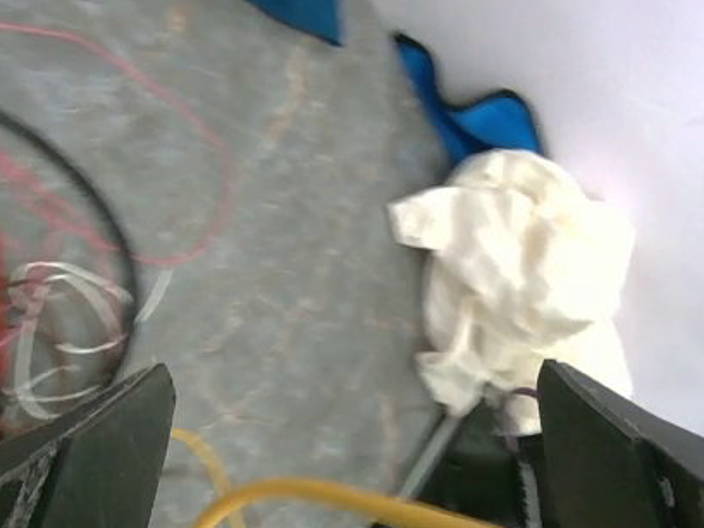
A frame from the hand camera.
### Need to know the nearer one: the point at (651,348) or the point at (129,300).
the point at (129,300)

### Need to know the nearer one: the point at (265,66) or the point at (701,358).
the point at (265,66)

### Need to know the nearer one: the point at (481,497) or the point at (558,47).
the point at (481,497)

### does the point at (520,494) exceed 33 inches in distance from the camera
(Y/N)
N

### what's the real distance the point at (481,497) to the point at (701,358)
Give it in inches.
14.3 inches

